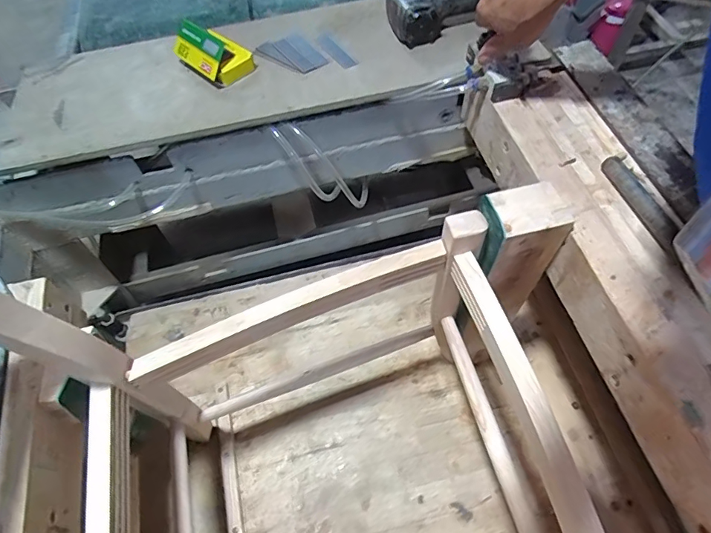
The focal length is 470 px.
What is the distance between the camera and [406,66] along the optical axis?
2.390ft

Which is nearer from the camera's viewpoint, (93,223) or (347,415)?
(93,223)

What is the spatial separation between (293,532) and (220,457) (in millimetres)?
178

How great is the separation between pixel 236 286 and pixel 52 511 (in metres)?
0.593

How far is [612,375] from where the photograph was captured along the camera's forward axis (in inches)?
20.19

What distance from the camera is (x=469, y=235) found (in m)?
0.519

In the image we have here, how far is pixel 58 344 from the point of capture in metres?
0.409

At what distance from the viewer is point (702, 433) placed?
41.3cm

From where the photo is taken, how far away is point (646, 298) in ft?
1.579

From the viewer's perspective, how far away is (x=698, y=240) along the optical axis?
26.8 centimetres

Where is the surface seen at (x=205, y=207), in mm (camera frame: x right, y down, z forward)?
(-259, -102, 802)

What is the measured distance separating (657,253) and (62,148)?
2.506 ft

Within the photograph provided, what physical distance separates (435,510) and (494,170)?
22.10 inches

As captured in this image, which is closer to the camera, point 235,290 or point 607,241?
point 607,241

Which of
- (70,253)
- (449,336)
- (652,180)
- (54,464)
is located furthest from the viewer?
(70,253)

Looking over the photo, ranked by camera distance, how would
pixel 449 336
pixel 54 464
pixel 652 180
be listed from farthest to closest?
1. pixel 449 336
2. pixel 652 180
3. pixel 54 464

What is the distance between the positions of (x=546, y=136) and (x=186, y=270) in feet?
2.434

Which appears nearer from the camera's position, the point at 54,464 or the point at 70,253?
the point at 54,464

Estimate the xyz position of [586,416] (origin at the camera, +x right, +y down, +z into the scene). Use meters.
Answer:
(0.389, 0.252, 0.795)

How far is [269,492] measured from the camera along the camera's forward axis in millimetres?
804

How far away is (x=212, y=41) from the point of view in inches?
27.08

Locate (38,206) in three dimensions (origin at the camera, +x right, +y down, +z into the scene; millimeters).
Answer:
(-480, -91, 699)

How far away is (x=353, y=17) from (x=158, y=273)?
0.640m
